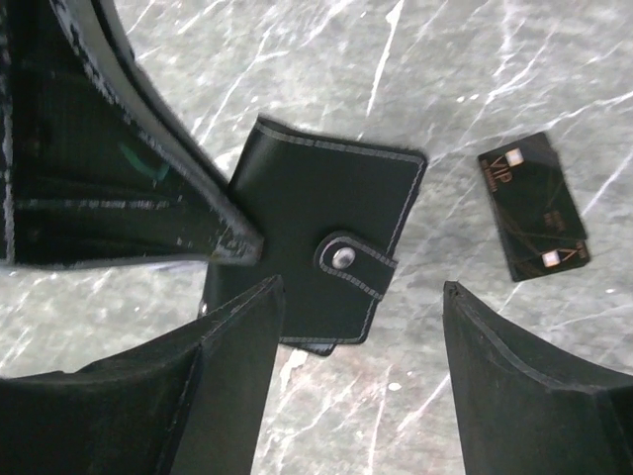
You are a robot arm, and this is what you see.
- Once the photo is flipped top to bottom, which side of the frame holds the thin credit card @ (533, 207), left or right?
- Right
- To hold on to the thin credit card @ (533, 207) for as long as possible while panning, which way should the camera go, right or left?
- Right
